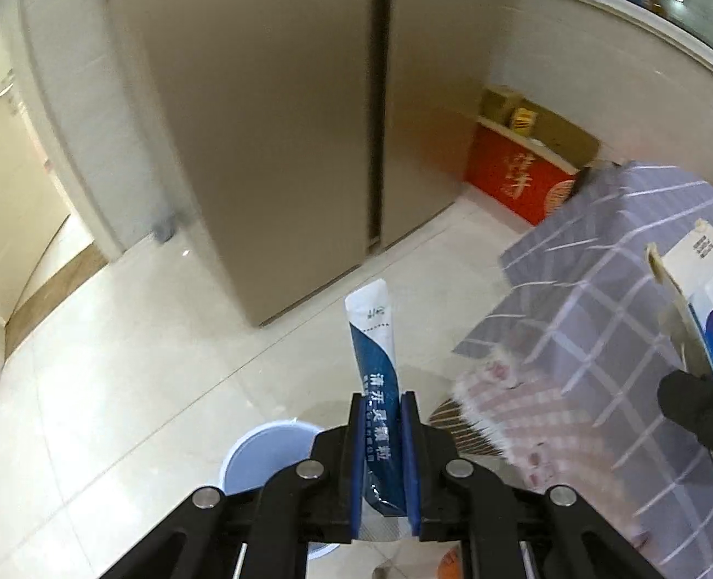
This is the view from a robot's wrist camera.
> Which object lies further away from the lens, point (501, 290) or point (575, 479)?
Point (501, 290).
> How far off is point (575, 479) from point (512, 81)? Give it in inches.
Approx. 55.6 inches.
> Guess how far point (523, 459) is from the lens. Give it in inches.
Approx. 11.8 inches.
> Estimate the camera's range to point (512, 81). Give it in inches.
Approx. 42.6 inches.
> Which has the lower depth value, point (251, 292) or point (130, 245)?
Point (251, 292).
